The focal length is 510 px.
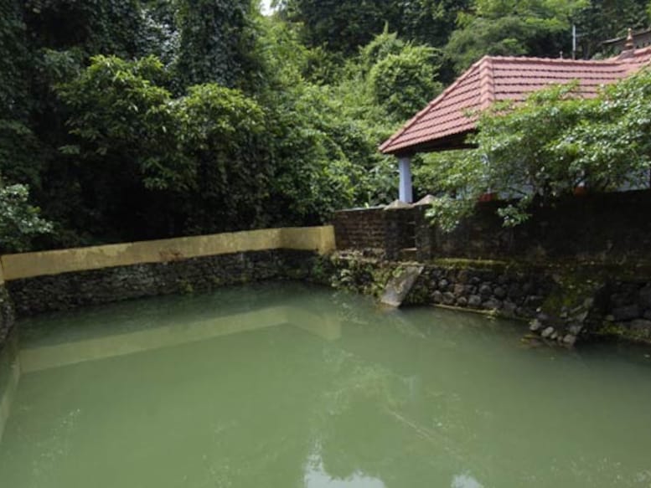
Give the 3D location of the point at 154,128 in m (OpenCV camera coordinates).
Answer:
(-2.85, -1.93, 8.35)

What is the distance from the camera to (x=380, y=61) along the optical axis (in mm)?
16078

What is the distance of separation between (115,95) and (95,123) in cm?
75

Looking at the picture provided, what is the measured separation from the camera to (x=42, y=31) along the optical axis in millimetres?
9712

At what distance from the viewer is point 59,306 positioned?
8442mm

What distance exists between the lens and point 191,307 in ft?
26.9

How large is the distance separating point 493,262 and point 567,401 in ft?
9.30

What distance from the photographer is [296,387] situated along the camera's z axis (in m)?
4.55

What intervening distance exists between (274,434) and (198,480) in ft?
2.40

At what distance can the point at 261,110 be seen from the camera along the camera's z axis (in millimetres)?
9741

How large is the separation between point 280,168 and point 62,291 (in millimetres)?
4940

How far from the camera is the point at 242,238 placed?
10241 millimetres

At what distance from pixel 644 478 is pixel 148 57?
9.46m

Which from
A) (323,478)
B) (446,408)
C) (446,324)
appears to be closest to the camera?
(323,478)

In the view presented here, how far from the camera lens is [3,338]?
6.41 m

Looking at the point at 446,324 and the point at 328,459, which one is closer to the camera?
the point at 328,459

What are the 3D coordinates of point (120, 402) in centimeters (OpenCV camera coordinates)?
(-178, 138, 433)

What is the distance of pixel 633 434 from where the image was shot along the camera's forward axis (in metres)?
3.42

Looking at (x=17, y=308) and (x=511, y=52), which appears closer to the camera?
(x=17, y=308)

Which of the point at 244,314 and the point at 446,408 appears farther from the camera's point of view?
the point at 244,314

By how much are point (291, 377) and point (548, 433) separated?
2.20m

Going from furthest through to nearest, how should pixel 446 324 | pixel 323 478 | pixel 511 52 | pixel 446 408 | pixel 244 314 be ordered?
1. pixel 511 52
2. pixel 244 314
3. pixel 446 324
4. pixel 446 408
5. pixel 323 478

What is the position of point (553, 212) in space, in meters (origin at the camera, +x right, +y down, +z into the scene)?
(2.53, -0.36, 6.01)
